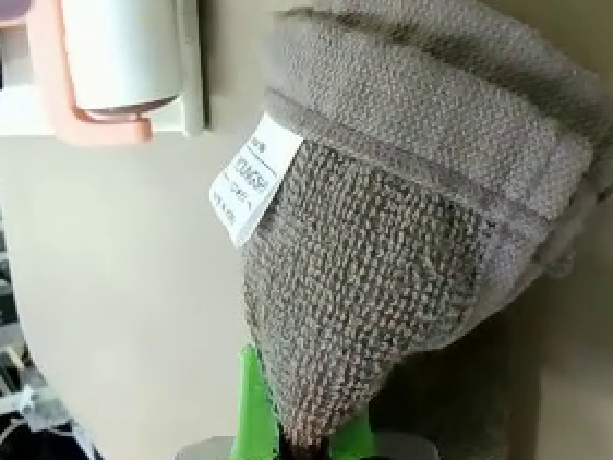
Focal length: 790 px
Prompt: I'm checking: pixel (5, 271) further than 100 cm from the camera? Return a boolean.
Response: true

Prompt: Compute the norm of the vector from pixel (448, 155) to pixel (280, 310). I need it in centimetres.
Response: 3.5 cm

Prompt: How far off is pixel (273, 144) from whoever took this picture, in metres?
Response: 0.134 m

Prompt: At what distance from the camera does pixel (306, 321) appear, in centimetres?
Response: 12.1 cm

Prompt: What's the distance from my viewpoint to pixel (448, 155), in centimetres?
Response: 11.8 cm

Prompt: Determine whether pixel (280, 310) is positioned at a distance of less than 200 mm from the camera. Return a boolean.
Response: true

